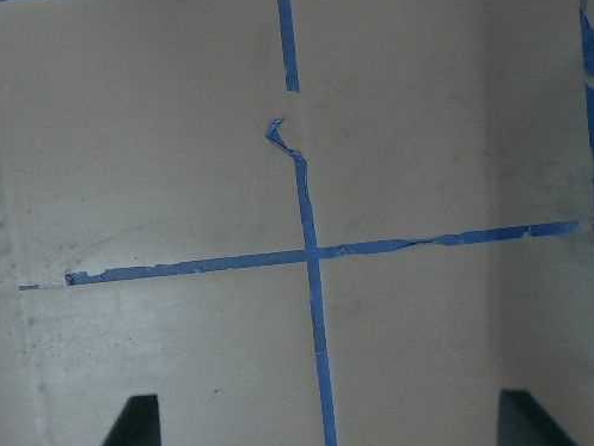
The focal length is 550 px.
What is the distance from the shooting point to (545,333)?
47.1cm

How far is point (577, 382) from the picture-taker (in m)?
0.477

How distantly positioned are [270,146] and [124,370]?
230 mm

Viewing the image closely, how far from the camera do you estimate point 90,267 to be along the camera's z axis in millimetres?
469

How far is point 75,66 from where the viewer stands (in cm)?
44.6

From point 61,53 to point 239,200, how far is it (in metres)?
0.189

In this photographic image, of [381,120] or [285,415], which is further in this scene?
[285,415]

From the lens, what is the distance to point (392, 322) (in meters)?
0.472

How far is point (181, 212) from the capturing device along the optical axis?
0.461 meters

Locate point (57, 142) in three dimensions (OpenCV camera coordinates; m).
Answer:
(-0.199, -0.067, 0.454)

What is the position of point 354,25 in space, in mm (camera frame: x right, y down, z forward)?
(46, -158, 438)

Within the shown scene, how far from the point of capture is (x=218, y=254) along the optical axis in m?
0.466

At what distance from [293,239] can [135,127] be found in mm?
160

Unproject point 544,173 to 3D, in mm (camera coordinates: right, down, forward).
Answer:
(202, -40, 453)

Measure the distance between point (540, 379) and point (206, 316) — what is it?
11.39 inches

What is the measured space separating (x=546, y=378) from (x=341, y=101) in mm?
292

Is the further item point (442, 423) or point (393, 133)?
point (442, 423)

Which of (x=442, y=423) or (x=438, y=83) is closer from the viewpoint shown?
(x=438, y=83)

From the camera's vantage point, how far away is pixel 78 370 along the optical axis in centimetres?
48.1

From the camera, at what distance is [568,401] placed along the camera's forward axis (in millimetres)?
479

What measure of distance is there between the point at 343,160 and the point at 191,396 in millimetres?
241
